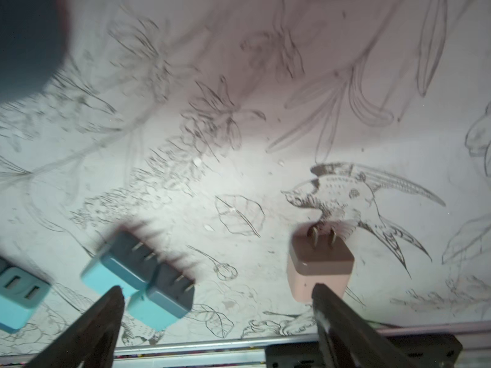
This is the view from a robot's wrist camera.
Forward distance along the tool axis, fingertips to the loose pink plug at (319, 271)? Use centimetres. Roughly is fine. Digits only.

5

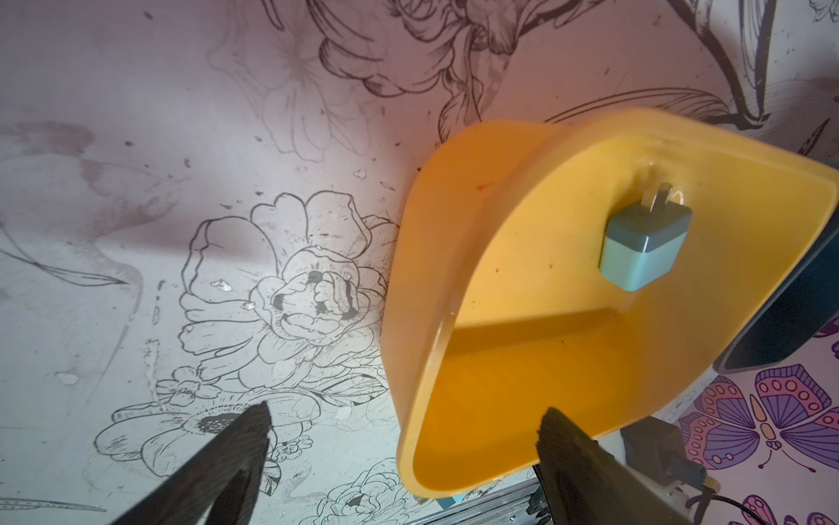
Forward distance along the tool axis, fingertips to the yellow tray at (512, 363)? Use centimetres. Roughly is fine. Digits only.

9

